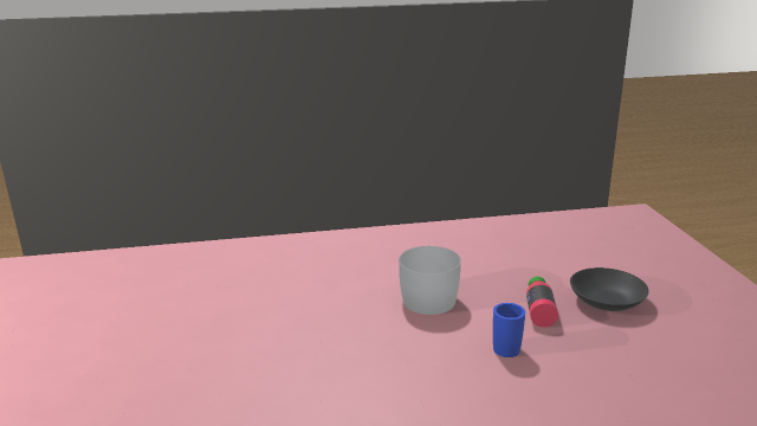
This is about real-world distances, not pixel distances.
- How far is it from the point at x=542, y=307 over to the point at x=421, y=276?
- 197 mm.
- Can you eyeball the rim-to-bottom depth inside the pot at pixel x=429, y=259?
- 78 mm.
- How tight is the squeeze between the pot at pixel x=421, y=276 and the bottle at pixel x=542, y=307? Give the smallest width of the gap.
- 113 mm.
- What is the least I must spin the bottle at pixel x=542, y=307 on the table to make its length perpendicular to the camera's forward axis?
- 84 deg.
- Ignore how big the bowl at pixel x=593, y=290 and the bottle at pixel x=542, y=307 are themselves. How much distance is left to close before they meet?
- 34 mm.
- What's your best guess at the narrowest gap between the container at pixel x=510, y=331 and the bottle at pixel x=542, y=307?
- 56 mm.
